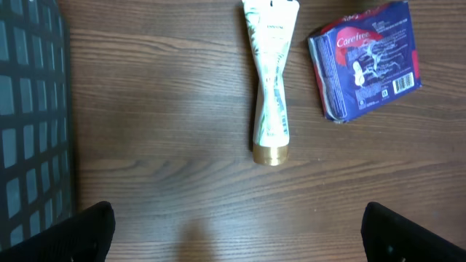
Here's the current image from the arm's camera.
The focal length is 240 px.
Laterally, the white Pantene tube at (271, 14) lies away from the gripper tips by 0.04 meters to the right.
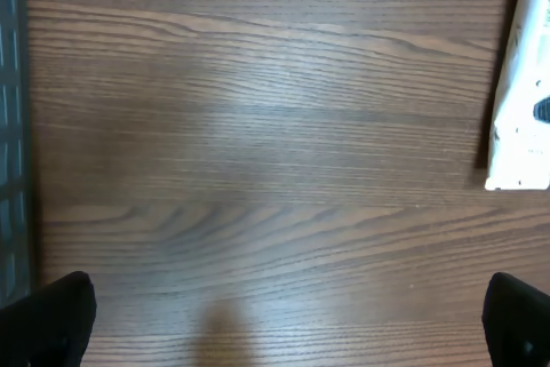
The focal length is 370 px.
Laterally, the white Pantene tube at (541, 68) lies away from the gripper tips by 0.23 meters to the right.
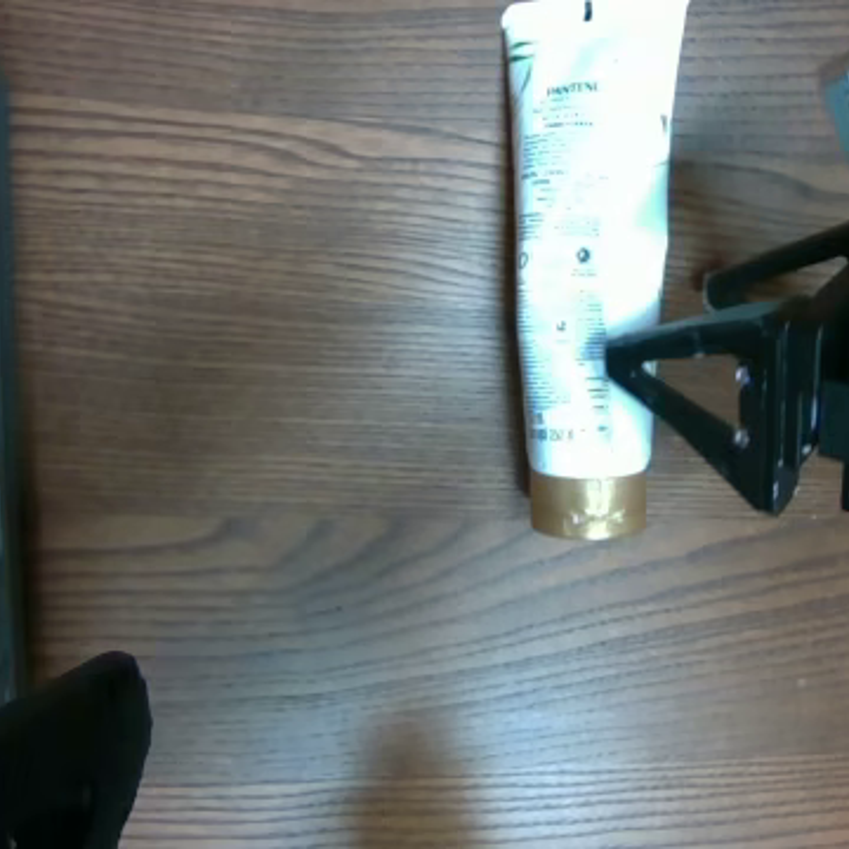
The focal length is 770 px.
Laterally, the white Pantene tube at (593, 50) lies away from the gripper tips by 0.02 meters to the right.
